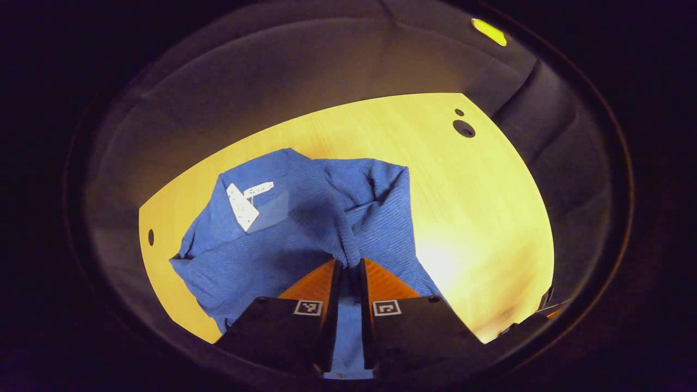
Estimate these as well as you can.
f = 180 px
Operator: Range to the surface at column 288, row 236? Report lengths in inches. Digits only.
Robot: 8.3
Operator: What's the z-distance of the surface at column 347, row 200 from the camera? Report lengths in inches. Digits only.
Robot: 8.8
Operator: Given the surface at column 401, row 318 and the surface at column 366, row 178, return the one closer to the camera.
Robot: surface at column 401, row 318
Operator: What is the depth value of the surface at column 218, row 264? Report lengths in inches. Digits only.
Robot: 7.6
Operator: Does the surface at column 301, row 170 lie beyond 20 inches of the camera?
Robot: no
